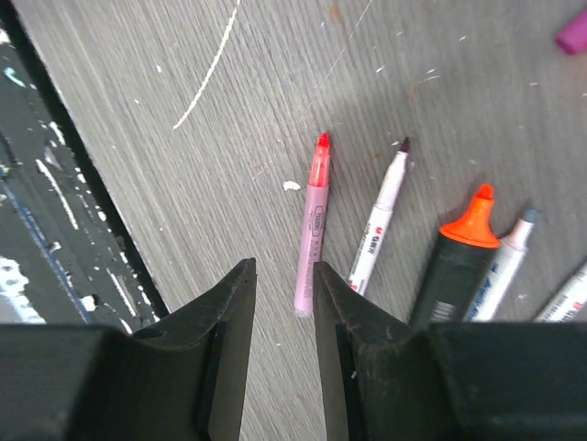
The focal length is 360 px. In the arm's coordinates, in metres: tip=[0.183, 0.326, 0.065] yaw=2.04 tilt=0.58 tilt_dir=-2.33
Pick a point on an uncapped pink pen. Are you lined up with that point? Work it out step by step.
Uncapped pink pen: pixel (312, 225)
Where the gripper would land: (303, 230)
Error right in the picture: about 0.005 m
Error up in the picture: about 0.003 m
Picture right, in the arm's axes = (cos(yaw), sin(yaw)) = (cos(2.04), sin(2.04)) = (-0.452, 0.892)
Picture up, in the arm's axes = (-sin(yaw), cos(yaw)) = (-0.892, -0.452)
Move = error right * picture right + error up * picture up = 0.005 * (-0.452, 0.892) + 0.003 * (-0.892, -0.452) = (-0.005, 0.003) m
Target = tip + move = (0.183, 0.326) + (-0.005, 0.003) = (0.178, 0.329) m
Length of the move = sqrt((-0.005)^2 + 0.003^2) = 0.006 m
Lined up (within 0.02 m)? 0.006 < 0.02, so yes
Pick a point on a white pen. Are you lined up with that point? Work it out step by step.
White pen: pixel (378, 225)
Where the gripper would land: (303, 230)
Error right in the picture: about 0.038 m
Error up in the picture: about 0.005 m
Picture right, in the arm's axes = (cos(yaw), sin(yaw)) = (cos(2.04), sin(2.04)) = (-0.452, 0.892)
Picture up, in the arm's axes = (-sin(yaw), cos(yaw)) = (-0.892, -0.452)
Move = error right * picture right + error up * picture up = 0.038 * (-0.452, 0.892) + 0.005 * (-0.892, -0.452) = (-0.022, 0.032) m
Target = tip + move = (0.183, 0.326) + (-0.022, 0.032) = (0.161, 0.358) m
Length of the move = sqrt((-0.022)^2 + 0.032^2) = 0.039 m
Lined up (within 0.02 m)? 0.039 >= 0.02, so no
